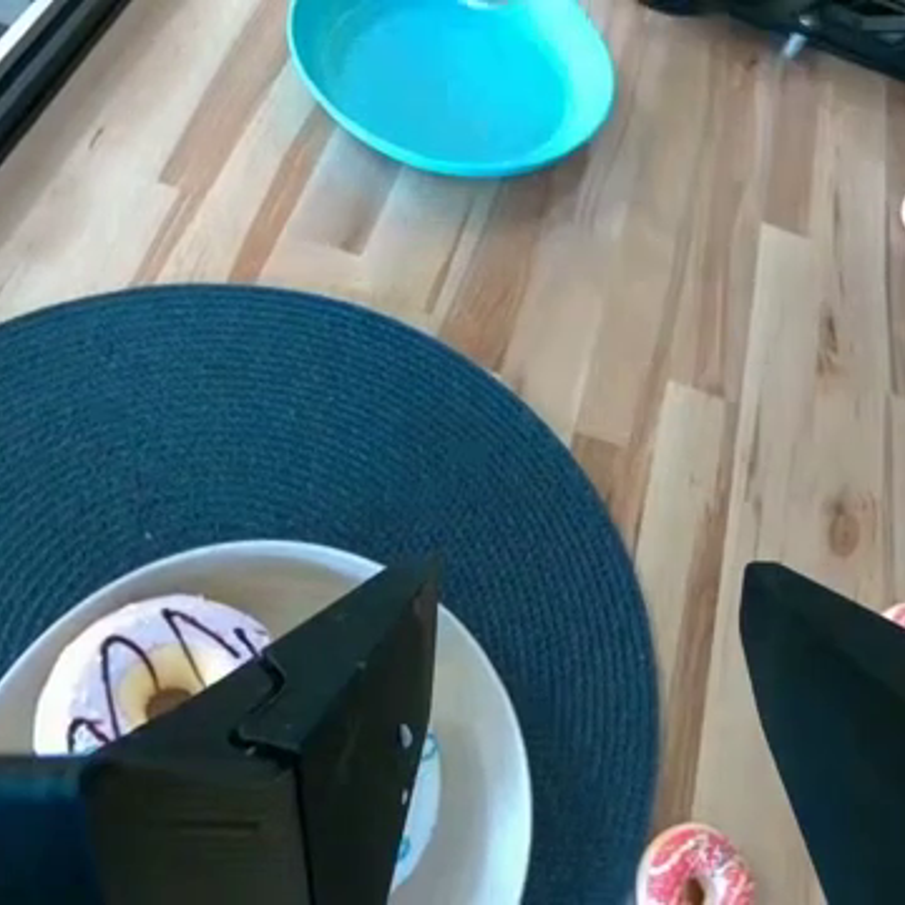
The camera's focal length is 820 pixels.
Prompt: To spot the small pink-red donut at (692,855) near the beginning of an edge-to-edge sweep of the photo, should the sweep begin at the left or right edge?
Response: right

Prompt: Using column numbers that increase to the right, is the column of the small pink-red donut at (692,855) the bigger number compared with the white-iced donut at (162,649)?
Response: yes

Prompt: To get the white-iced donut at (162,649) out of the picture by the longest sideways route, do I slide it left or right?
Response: right

